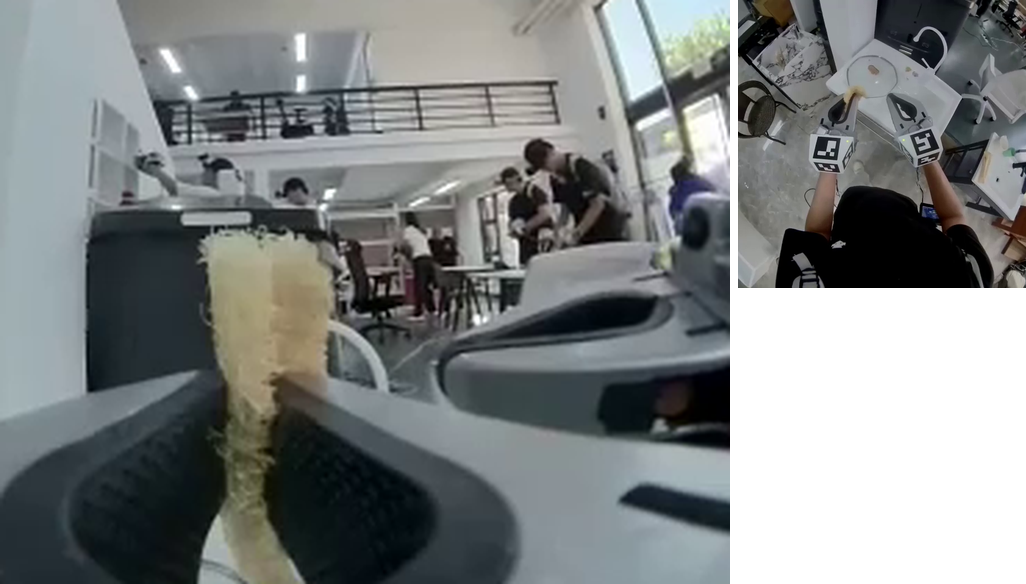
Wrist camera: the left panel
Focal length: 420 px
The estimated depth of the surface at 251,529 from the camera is 0.13 meters.
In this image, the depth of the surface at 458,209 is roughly 6.78 meters.
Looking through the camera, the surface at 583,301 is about 0.20 meters away.
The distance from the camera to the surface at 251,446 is 0.11 meters.
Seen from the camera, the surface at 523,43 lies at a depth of 6.21 meters.
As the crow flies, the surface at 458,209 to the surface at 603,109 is 2.57 meters.
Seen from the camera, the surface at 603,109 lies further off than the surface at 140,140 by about 2.67 meters.
